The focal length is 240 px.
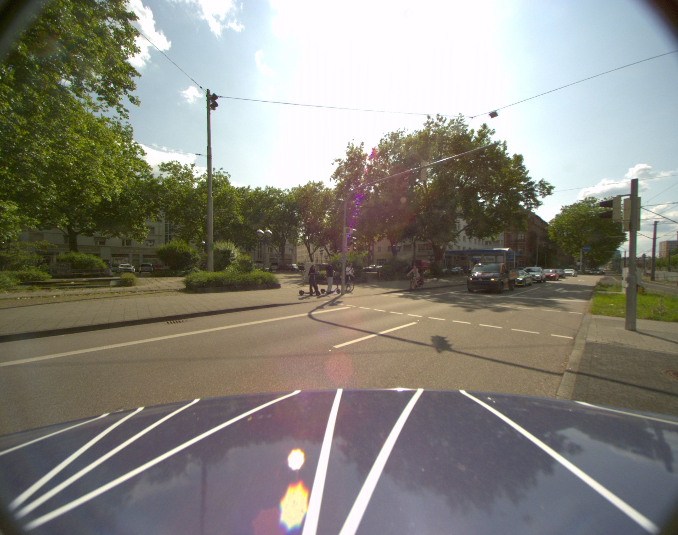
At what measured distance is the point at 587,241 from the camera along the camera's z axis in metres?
61.3

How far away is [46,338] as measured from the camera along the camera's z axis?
5480 millimetres

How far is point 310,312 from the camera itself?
8852 millimetres

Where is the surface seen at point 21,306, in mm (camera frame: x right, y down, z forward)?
(-11514, 1307, 8599)

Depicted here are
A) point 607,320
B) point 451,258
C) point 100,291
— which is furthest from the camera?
point 451,258

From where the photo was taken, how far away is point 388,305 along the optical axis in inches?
412

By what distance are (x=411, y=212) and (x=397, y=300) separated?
2036 centimetres

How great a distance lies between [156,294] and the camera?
1270 centimetres

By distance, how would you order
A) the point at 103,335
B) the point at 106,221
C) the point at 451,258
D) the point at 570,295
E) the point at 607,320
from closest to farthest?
the point at 103,335 < the point at 607,320 < the point at 570,295 < the point at 106,221 < the point at 451,258

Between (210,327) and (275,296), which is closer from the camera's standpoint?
(210,327)

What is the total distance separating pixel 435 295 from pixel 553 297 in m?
5.95

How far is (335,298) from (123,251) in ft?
189

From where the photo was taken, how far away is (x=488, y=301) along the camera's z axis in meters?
11.8

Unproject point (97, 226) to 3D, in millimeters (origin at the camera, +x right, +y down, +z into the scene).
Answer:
(-31743, -5662, 31159)

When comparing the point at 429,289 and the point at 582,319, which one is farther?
the point at 429,289

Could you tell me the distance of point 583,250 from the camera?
68.0m

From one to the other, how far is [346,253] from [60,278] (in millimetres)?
25546

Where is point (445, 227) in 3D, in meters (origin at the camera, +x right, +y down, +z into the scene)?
(11.43, -4.63, 25.94)

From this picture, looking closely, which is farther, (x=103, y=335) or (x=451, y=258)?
(x=451, y=258)

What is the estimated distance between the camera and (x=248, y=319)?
7788 millimetres

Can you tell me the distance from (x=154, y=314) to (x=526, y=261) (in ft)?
277

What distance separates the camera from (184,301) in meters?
10.1

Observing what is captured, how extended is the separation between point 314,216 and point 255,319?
44879mm
